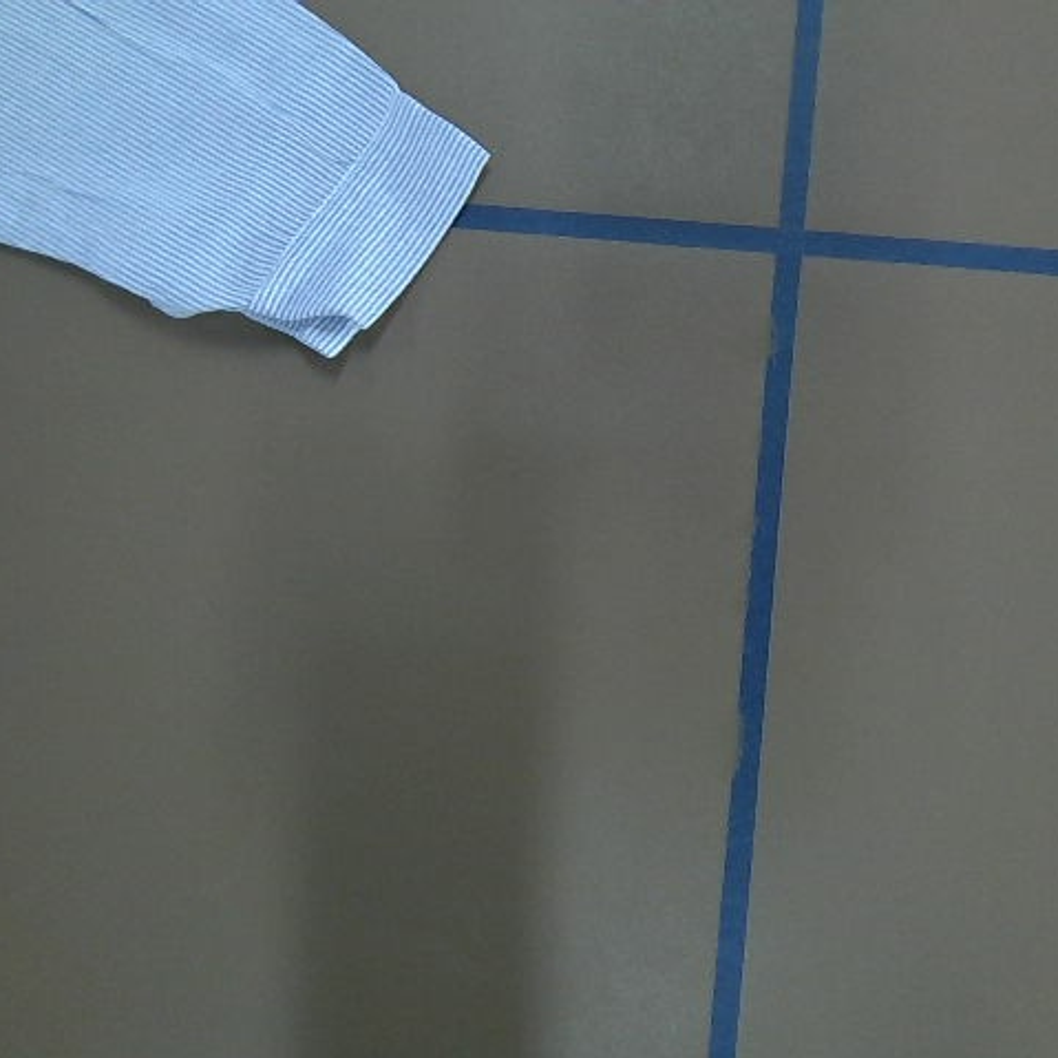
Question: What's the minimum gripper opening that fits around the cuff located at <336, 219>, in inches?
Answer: 1.7

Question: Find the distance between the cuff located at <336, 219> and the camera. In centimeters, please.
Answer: 39.4

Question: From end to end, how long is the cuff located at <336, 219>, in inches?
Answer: 4.0

